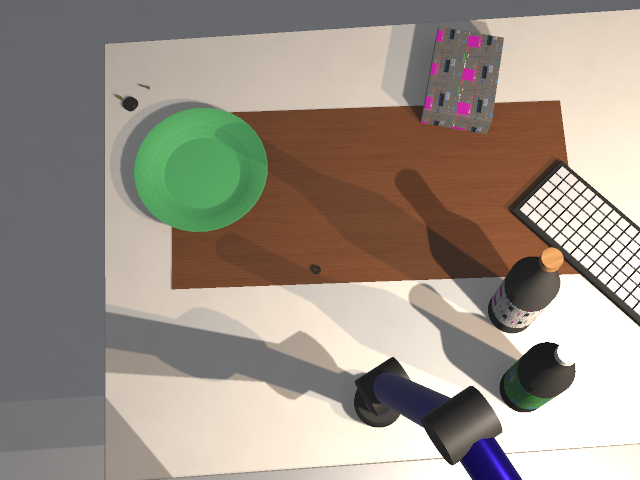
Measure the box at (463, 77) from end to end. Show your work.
True size ≈ 17.4 cm
Edge pixels: (455, 128), (471, 32)
Size in pixels = √((471 - 455)² + (128 - 32)²) = 97 px
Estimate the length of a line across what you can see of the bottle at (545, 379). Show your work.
True size ≈ 7.1 cm
Edge pixels: (523, 355), (558, 393)
Size in pixels = √((558 - 523)² + (393 - 355)²) = 52 px
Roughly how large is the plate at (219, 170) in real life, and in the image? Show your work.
True size ≈ 22.8 cm
Edge pixels: (134, 170), (267, 170)
Size in pixels = 267 - 134 = 133 px
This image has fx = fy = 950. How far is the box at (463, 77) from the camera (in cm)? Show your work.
Depth = focal length · true size / size in pixels = 950 · 17.4 / 97 = 170.4 cm
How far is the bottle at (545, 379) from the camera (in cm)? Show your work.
Depth = focal length · true size / size in pixels = 950 · 7.1 / 52 = 129.7 cm
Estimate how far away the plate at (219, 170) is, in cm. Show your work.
Depth = focal length · true size / size in pixels = 950 · 22.8 / 133 = 162.9 cm
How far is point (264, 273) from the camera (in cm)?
159.2
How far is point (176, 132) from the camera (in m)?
1.659
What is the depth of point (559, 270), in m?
1.592
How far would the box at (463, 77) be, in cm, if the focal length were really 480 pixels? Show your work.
Depth = focal length · true size / size in pixels = 480 · 17.4 / 97 = 86.1 cm
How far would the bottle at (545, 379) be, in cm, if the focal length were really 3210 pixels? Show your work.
Depth = focal length · true size / size in pixels = 3210 · 7.1 / 52 = 438.3 cm
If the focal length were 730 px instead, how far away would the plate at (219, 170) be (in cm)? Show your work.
Depth = focal length · true size / size in pixels = 730 · 22.8 / 133 = 125.1 cm
